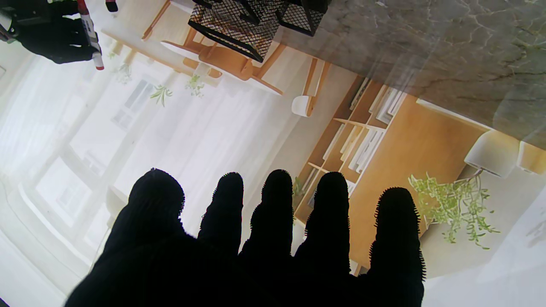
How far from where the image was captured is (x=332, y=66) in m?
0.53

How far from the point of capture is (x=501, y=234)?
1.376 ft

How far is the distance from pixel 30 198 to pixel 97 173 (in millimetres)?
247

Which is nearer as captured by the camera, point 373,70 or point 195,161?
point 373,70

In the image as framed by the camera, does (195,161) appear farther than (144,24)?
No

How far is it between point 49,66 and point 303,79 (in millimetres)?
833

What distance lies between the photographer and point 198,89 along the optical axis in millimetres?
596

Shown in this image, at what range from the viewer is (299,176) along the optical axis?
1.650ft

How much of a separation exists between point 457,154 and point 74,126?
0.98 m

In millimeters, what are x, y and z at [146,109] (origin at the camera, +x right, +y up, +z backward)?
(-330, 129, -638)

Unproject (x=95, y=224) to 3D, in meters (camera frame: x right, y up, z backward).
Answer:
(-0.454, -0.179, -0.613)

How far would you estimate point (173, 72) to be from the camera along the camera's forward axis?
0.64 metres

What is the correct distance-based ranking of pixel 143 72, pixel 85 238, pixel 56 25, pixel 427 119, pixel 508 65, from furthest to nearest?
pixel 143 72
pixel 85 238
pixel 427 119
pixel 56 25
pixel 508 65

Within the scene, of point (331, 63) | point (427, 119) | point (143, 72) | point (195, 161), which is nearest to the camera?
point (427, 119)

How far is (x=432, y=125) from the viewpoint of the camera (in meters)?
0.46

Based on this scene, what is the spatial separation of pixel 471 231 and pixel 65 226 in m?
0.96

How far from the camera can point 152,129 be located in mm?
616

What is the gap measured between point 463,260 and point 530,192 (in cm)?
16.7

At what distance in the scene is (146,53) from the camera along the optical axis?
0.70m

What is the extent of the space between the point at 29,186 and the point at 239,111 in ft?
2.26

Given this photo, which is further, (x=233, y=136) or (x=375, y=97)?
(x=233, y=136)

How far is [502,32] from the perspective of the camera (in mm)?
200

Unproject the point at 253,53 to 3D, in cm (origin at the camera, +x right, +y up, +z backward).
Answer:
(-1.8, 13.4, -30.2)
